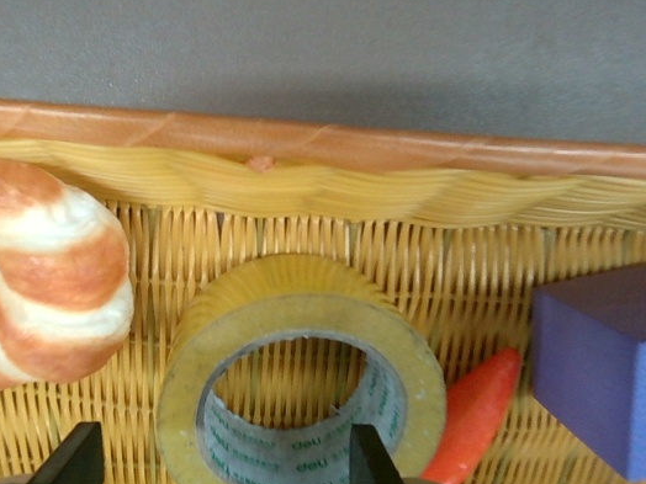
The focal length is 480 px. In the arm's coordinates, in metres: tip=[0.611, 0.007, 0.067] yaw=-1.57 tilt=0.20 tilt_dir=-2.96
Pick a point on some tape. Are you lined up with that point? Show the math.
Tape: pixel (271, 480)
Going straight down, the gripper lands at: (228, 363)
Error right in the image ≈ 0.018 m
Error up in the image ≈ -0.041 m
Image right, in the arm's axes = (cos(yaw), sin(yaw)) = (cos(-1.57), sin(-1.57)) = (0.001, -1.000)
Image up, in the arm's axes = (-sin(yaw), cos(yaw)) = (1.000, 0.001)
Move = error right * image right + error up * image up = 0.018 * (0.001, -1.000) + (-0.041) * (1.000, 0.001) = (-0.041, -0.018) m
New position = tip + move = (0.611, 0.007) + (-0.041, -0.018) = (0.570, -0.011) m
Length of the move = sqrt((-0.041)^2 + (-0.018)^2) = 0.045 m
Lined up (within 0.02 m)? 0.045 >= 0.02, so no
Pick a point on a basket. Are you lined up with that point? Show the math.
Basket: pixel (457, 224)
Going straight down, the gripper lands at: (228, 363)
Error right in the image ≈ 0.102 m
Error up in the image ≈ 0.068 m
Image right, in the arm's axes = (cos(yaw), sin(yaw)) = (cos(-1.57), sin(-1.57)) = (0.001, -1.000)
Image up, in the arm's axes = (-sin(yaw), cos(yaw)) = (1.000, 0.001)
Move = error right * image right + error up * image up = 0.102 * (0.001, -1.000) + 0.068 * (1.000, 0.001) = (0.068, -0.102) m
New position = tip + move = (0.611, 0.007) + (0.068, -0.102) = (0.679, -0.095) m
Length of the move = sqrt(0.068^2 + (-0.102)^2) = 0.123 m
Lined up (within 0.02 m)? 0.123 >= 0.02, so no
